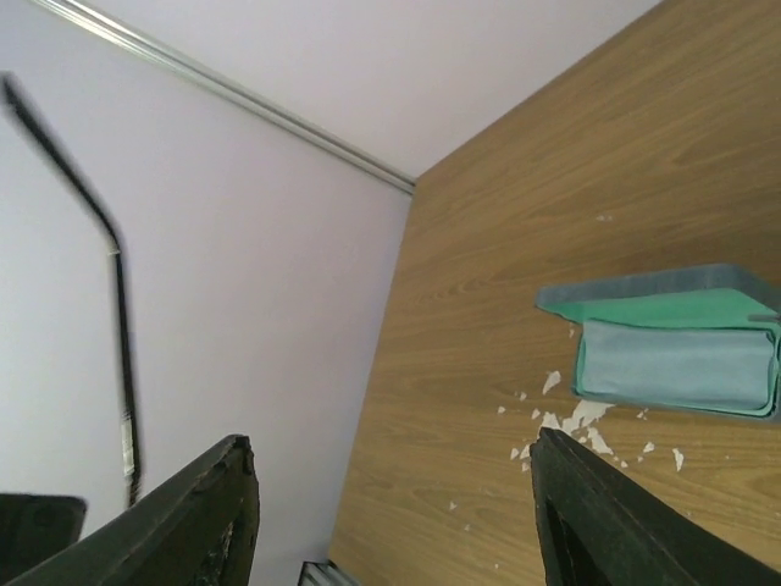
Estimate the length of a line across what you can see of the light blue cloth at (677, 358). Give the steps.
Physical span ≈ 5.6 cm
Endpoints: (675, 404), (679, 330)
Apparent span = √((679 − 675)² + (404 − 330)²) = 74 px
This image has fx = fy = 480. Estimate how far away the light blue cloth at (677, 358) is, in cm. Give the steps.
Depth = focal length × physical span ÷ apparent span = 480 × 5.6 ÷ 74 = 36.3 cm
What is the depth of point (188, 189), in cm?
78.1
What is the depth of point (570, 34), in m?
0.589
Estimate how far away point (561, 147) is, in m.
0.587
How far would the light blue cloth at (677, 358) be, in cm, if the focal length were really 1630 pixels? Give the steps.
Depth = focal length × physical span ÷ apparent span = 1630 × 5.6 ÷ 74 = 123.4 cm
